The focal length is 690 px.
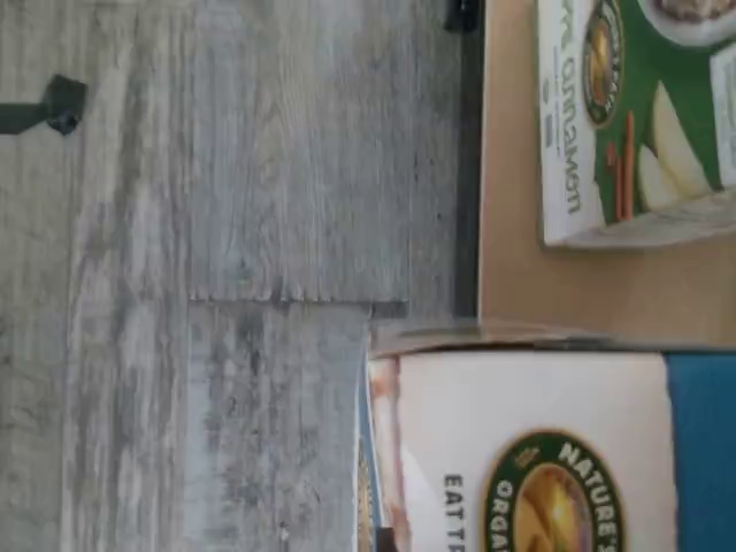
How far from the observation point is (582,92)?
288 mm

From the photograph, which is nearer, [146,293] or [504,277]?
[504,277]

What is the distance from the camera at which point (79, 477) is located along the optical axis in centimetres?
40.5

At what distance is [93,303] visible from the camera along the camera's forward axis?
411mm

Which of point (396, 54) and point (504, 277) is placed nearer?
point (504, 277)

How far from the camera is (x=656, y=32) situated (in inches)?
9.00

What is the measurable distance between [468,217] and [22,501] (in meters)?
0.310

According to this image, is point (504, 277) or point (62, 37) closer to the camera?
point (504, 277)

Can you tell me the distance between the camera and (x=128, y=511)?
40.5cm

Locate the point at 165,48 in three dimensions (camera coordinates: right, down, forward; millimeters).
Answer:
(-129, -145, 424)

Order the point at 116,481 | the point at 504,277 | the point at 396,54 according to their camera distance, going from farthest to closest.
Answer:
the point at 396,54, the point at 116,481, the point at 504,277

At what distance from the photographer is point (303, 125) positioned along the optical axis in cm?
42.6

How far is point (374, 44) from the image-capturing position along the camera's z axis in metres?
0.432

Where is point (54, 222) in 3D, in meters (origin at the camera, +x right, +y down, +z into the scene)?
(-0.191, -0.039, 0.413)

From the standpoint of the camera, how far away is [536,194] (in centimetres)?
35.2

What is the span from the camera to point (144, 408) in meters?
0.409

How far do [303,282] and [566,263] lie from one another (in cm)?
15.7

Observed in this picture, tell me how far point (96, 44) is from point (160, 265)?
0.139 meters

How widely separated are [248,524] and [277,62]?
278 mm

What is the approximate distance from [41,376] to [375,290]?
0.661 feet

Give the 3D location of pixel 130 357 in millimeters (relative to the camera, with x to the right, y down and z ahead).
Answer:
(-146, 40, 411)

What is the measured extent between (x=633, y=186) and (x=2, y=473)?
372mm

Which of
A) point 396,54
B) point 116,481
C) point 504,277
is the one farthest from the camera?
point 396,54
